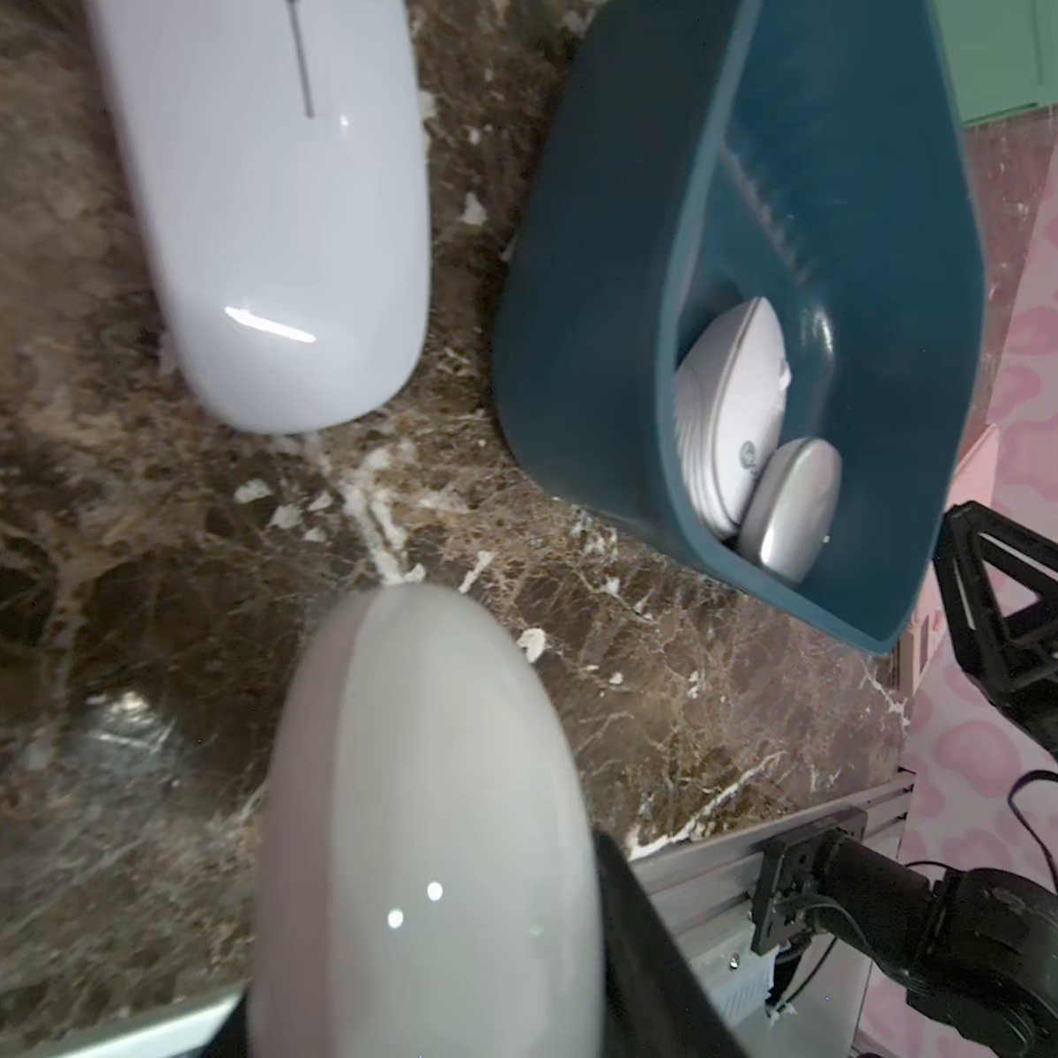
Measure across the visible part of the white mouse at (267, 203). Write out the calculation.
Actual size ≈ 5.4 cm
Edges: (141, 224), (425, 179)
Size in pixels = √((425 − 141)² + (224 − 179)²) = 288 px
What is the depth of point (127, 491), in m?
0.12
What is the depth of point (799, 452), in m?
0.21
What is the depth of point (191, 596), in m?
0.12
